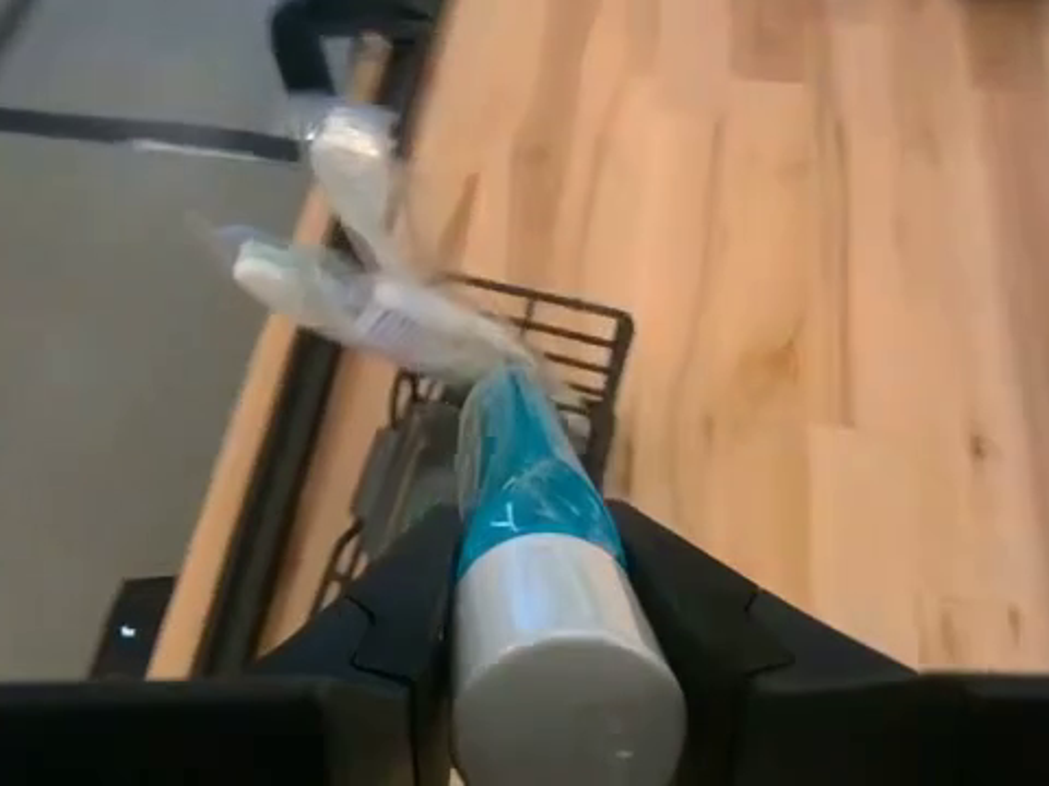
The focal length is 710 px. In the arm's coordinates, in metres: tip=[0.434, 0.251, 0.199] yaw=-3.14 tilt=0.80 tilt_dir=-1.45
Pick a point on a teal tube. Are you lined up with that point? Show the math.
Teal tube: pixel (529, 492)
Where the gripper would land if lowered vertically: (533, 523)
Offset right in the image ~ 0.001 m
Offset up in the image ~ -0.002 m
Image right, in the arm's axes = (cos(yaw), sin(yaw)) = (cos(-3.14), sin(-3.14)) = (-1.000, -0.002)
Image up, in the arm's axes = (-sin(yaw), cos(yaw)) = (0.002, -1.000)
Move = offset right * image right + offset up * image up = 0.001 * (-1.000, -0.002) + (-0.002) * (0.002, -1.000) = (-0.001, 0.002) m
New position = tip + move = (0.434, 0.251) + (-0.001, 0.002) = (0.433, 0.253) m
Distance to move = sqrt((-0.001)**2 + 0.002**2) = 0.002 m
Lined up (within 0.02 m)? 0.002 < 0.02, so yes
